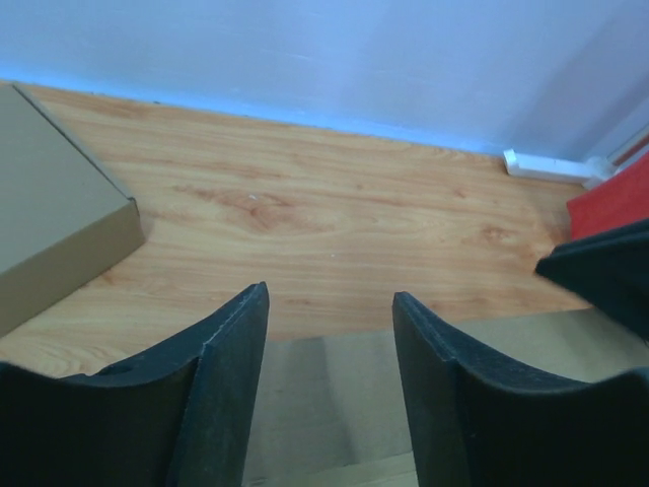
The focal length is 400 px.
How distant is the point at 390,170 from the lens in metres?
0.539

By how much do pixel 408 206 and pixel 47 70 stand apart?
467 mm

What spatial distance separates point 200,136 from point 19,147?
18.7 cm

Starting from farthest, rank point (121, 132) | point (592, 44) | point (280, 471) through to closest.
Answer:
point (592, 44) → point (121, 132) → point (280, 471)

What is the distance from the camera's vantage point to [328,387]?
178 millimetres

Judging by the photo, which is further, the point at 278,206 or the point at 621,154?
the point at 621,154

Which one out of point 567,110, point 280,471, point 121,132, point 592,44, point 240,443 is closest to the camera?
point 240,443

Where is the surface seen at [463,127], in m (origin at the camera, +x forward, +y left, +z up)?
(0.593, -0.200, 0.180)

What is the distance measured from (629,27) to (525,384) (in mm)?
603

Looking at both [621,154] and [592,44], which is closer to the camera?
[592,44]

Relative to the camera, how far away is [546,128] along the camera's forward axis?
60.6cm

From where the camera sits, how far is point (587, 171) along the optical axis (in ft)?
2.054

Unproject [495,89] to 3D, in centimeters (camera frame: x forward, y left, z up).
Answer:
(54.0, -22.6, 21.6)

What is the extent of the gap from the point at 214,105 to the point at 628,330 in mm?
497

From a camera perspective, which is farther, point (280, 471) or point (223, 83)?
point (223, 83)

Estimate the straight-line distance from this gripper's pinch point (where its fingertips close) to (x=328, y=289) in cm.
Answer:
26.9

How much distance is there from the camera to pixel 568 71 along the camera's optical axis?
0.523 meters

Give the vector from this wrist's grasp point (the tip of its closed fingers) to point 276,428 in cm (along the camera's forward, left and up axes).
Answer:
(1.2, 2.2, -5.6)

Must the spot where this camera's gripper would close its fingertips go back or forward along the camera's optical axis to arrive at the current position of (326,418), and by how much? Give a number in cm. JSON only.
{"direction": "forward", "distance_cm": 2.0}

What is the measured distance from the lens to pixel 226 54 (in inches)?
18.36

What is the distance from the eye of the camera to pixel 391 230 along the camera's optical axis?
0.484 metres

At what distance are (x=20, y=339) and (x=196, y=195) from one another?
20.6cm

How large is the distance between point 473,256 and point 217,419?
456mm

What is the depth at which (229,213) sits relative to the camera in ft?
1.429

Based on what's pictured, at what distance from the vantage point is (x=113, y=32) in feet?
1.423

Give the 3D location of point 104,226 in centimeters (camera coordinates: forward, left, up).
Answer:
(33.0, 19.0, 1.7)

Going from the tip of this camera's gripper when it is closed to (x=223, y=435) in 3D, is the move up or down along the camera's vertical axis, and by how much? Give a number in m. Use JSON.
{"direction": "down", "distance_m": 0.028}
